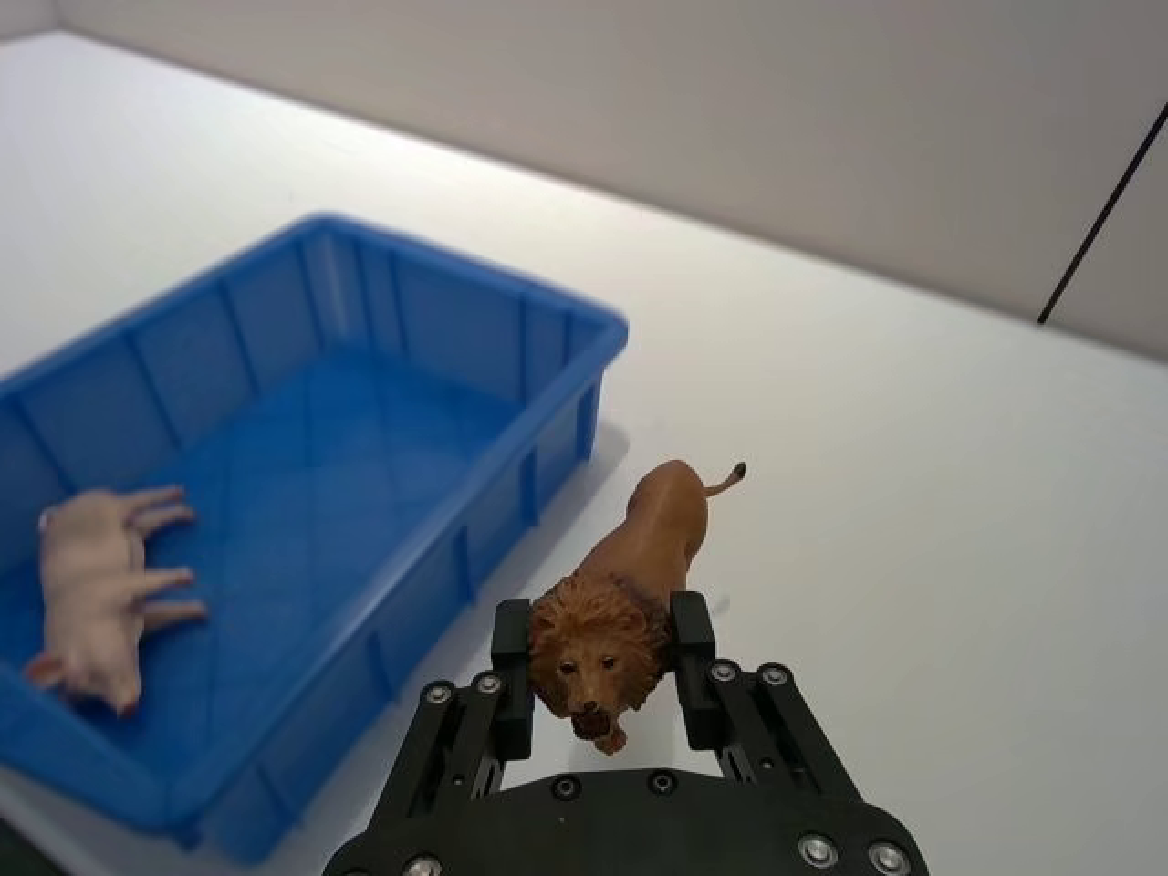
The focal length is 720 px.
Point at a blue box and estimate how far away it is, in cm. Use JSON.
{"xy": [493, 281], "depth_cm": 33.3}
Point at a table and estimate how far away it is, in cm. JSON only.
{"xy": [951, 473], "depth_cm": 35.6}
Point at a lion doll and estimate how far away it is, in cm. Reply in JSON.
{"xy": [645, 544], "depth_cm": 18.0}
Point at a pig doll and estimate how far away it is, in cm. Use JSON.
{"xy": [99, 583], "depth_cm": 24.3}
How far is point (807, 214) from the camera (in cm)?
50.3
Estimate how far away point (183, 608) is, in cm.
26.4
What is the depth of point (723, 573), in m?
0.303
